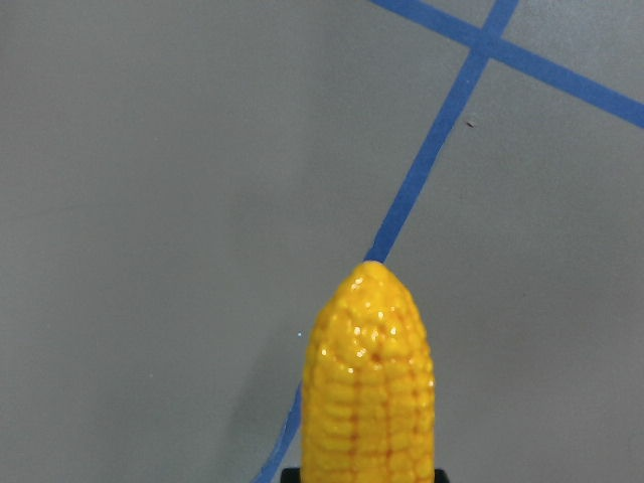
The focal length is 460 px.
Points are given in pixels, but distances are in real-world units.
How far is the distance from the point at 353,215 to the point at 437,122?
63 millimetres

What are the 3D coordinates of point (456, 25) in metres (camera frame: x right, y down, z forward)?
(0.066, -0.106, 0.229)

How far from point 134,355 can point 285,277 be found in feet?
0.314

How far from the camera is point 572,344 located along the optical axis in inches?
9.20

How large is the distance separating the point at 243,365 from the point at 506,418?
140 millimetres

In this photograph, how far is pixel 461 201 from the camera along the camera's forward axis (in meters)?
0.234

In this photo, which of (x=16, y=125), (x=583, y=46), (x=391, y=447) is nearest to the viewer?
(x=391, y=447)

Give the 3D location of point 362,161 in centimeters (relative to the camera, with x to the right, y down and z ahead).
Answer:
(2.1, -4.0, 23.8)

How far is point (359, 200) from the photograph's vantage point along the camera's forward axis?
0.239 metres

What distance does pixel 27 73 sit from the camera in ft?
0.825

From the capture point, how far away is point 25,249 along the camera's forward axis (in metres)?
0.258

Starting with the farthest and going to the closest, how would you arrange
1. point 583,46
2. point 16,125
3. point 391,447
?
point 16,125, point 583,46, point 391,447

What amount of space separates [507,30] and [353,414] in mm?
198

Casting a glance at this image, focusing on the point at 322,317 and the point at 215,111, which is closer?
the point at 322,317

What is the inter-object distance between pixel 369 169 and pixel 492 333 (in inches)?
4.12

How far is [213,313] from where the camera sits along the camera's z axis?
0.250 meters

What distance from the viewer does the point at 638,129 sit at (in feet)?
0.736

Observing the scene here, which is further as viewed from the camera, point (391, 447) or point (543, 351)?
point (543, 351)

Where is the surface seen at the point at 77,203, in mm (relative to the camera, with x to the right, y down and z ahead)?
(-133, -20, 253)

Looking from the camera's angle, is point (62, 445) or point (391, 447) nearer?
point (391, 447)

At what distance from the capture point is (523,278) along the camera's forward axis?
0.234 meters

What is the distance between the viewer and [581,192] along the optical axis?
0.229 metres

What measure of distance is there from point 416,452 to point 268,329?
0.131 meters
